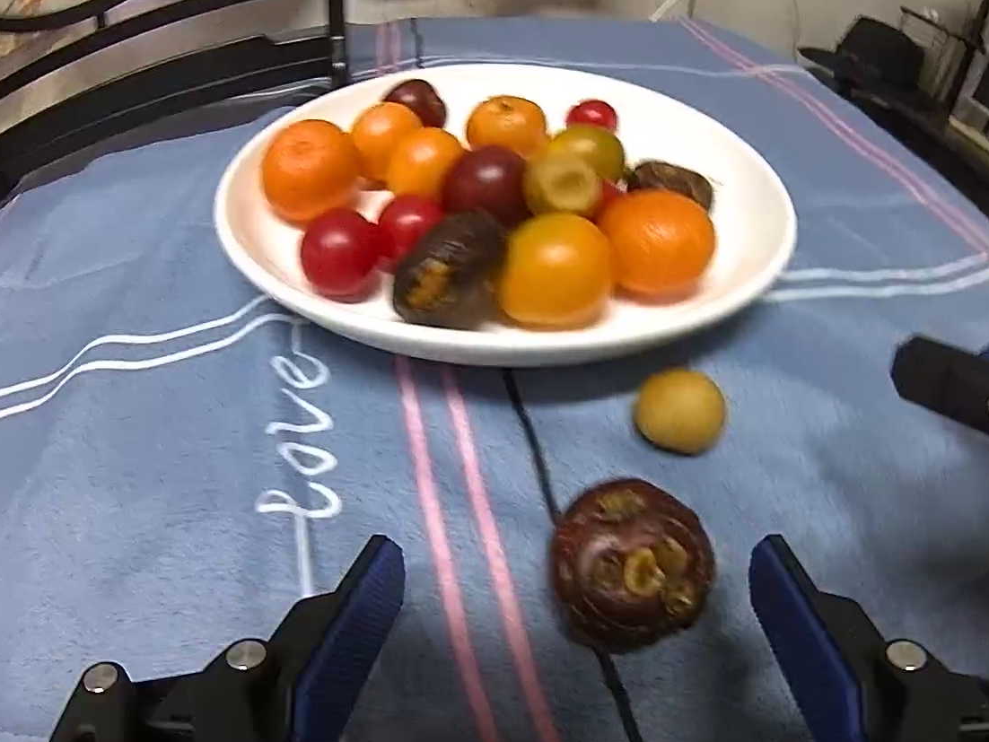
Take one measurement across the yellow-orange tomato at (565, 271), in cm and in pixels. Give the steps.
Actual size: about 3.6 cm
Edges: (501, 271), (610, 271)
Size in pixels = 610 - 501 = 109 px
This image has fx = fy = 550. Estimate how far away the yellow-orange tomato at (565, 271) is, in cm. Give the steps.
Distance = focal length * actual size / size in pixels = 550 * 3.6 / 109 = 18.2 cm
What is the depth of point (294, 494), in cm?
14.4
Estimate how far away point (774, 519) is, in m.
0.160
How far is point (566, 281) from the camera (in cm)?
17.2
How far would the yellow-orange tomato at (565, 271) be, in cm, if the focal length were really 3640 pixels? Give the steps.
Distance = focal length * actual size / size in pixels = 3640 * 3.6 / 109 = 120.2 cm
